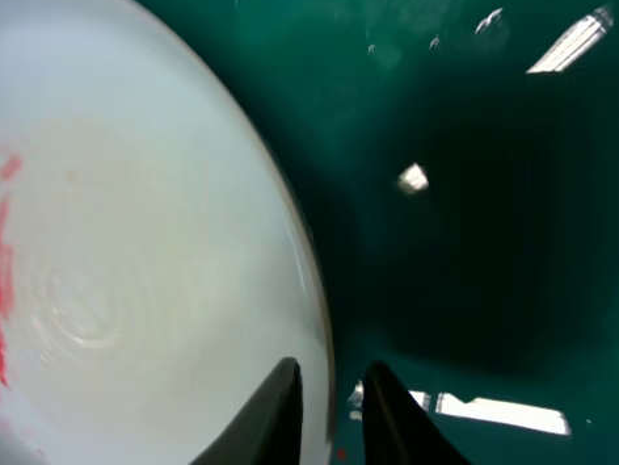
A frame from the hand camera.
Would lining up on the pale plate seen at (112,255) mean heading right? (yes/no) No
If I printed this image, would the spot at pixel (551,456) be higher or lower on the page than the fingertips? Lower
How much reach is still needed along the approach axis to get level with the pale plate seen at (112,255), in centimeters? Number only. 3.3
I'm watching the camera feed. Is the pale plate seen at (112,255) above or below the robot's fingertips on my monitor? Above
